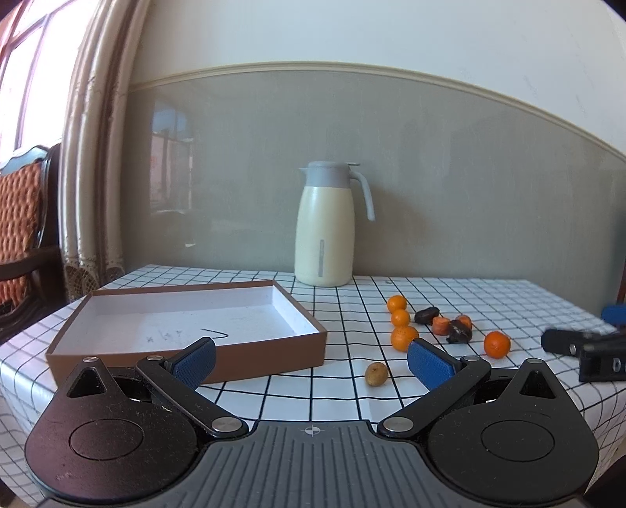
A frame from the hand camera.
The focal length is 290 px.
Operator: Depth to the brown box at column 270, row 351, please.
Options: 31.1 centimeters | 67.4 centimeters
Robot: 31.1 centimeters
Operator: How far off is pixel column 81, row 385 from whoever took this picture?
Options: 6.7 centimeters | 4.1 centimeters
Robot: 6.7 centimeters
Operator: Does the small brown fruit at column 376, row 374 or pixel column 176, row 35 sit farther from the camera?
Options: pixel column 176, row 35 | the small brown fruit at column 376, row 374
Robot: pixel column 176, row 35
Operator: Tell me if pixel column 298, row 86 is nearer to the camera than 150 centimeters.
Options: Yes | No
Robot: Yes
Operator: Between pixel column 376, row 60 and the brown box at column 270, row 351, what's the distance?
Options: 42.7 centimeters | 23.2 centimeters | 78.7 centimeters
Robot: 78.7 centimeters
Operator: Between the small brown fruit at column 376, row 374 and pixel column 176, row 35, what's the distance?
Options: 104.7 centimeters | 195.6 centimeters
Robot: 104.7 centimeters
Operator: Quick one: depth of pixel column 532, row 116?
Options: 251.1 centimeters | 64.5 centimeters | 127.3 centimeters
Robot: 64.5 centimeters
